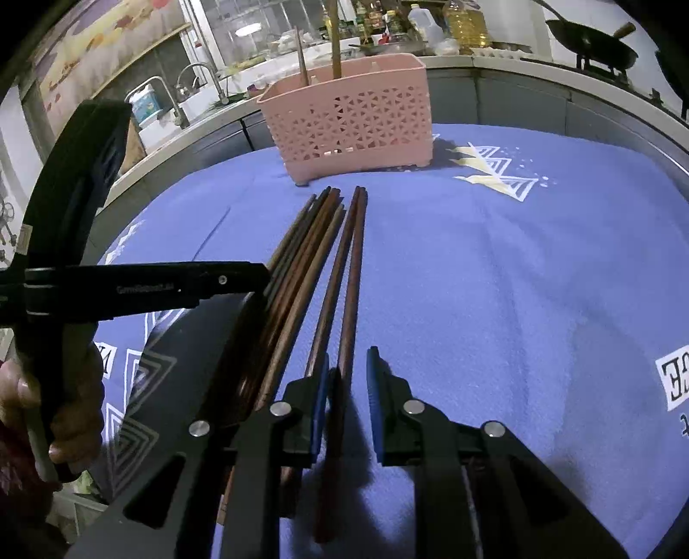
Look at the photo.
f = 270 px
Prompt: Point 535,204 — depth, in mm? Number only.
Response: 164

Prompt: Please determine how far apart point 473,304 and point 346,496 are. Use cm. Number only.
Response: 11.5

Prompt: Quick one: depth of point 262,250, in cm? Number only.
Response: 20.8

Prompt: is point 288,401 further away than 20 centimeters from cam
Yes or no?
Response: No.

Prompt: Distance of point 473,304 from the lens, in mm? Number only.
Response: 131

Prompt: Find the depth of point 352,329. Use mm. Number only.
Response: 142

